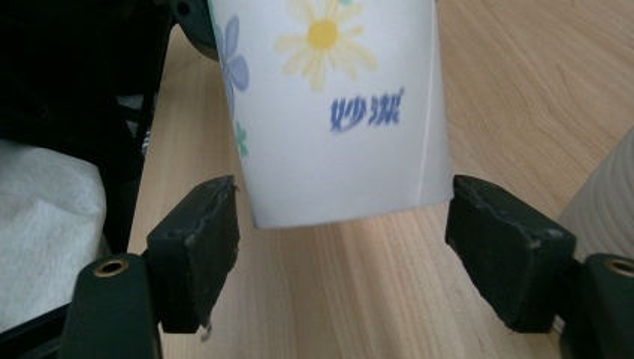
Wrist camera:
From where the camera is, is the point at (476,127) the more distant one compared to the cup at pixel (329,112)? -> Yes
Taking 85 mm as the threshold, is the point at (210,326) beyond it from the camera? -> Yes
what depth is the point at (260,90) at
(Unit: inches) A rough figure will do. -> Approximately 3 in
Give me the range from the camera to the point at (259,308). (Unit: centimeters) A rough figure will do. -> Approximately 19 cm
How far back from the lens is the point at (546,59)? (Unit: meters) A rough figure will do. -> Approximately 0.26 m
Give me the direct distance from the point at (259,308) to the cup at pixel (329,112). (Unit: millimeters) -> Approximately 151 mm
